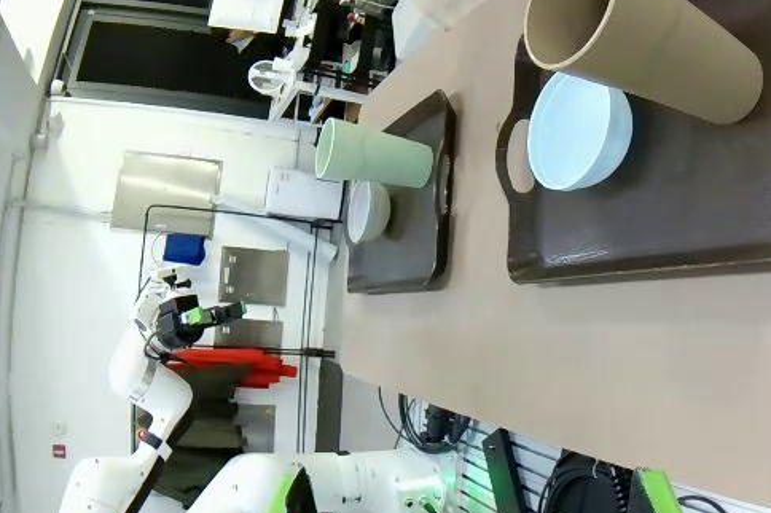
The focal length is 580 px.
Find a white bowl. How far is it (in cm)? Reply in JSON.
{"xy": [370, 198], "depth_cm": 91.2}
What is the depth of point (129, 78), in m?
3.674
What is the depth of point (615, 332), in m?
0.490
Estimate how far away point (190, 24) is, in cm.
383.1
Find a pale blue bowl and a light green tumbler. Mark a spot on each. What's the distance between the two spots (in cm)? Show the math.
Pale blue bowl: pixel (582, 121), depth: about 46.4 cm
Light green tumbler: pixel (352, 153), depth: about 75.7 cm
Offset in the image plane: about 25.9 cm
Depth offset = 75.7 - 46.4 = 29.3 cm
Straight-line distance = sqrt(offset in the image plane^2 + depth offset^2) = sqrt(25.9^2 + 29.3^2) = 39.1 cm
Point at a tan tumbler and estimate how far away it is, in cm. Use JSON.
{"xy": [653, 54], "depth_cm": 29.7}
